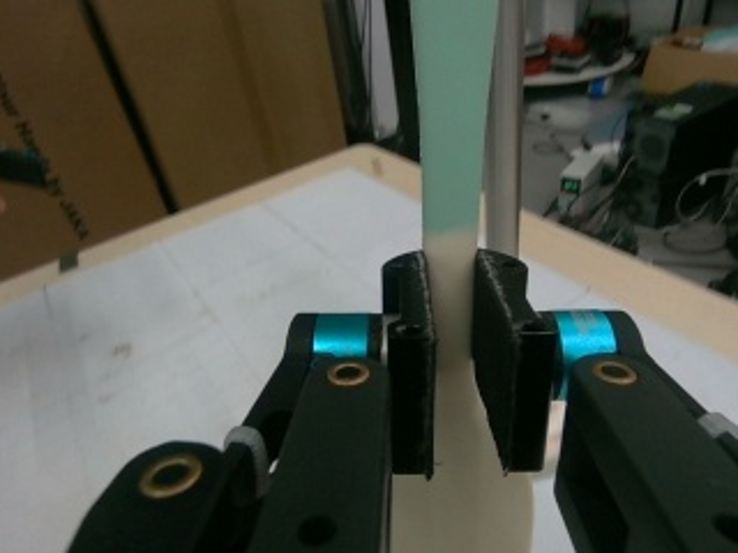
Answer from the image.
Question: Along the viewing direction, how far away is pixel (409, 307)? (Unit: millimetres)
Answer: 85 mm

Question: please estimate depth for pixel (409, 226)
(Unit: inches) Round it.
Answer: 21 in

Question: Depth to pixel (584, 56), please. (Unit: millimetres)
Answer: 2623 mm

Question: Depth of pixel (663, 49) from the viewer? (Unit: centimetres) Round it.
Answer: 222 cm

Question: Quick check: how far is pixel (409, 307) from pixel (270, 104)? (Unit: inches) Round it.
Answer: 78 in

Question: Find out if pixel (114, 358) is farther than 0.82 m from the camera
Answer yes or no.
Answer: no

